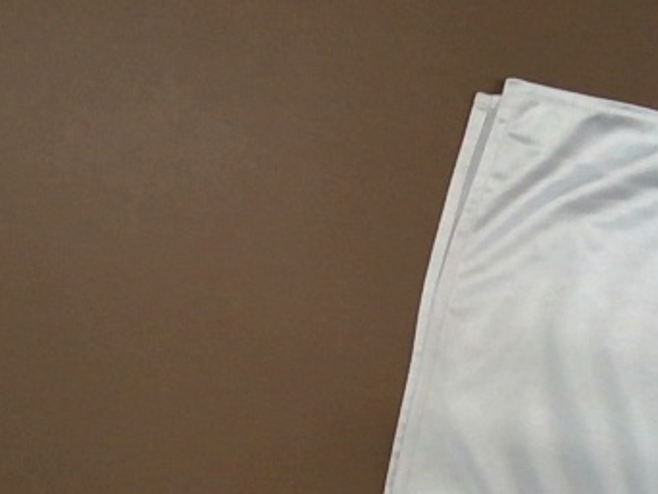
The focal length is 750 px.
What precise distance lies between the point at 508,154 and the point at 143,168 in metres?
0.285

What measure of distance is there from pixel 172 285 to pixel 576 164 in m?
0.329

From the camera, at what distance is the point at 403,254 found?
1.922 feet

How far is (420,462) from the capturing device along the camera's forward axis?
58.9 cm

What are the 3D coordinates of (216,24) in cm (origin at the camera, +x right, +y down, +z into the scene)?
(-8.7, -17.1, 58.7)

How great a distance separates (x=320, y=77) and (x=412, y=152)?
0.301 feet

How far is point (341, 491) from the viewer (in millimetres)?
591

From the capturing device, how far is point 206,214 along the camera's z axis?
0.590m

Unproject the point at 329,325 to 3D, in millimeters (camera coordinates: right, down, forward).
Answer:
(1, 63, 589)

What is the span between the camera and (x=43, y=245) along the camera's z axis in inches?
23.35

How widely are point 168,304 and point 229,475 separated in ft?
0.482

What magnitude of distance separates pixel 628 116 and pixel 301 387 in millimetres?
330

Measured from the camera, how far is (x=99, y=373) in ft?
1.949

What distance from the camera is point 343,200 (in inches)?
23.09

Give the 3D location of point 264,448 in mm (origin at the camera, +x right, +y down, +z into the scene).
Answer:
(-52, 163, 592)

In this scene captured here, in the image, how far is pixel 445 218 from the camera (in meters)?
0.584

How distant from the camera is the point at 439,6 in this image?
1.904ft

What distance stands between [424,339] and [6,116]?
0.372 meters
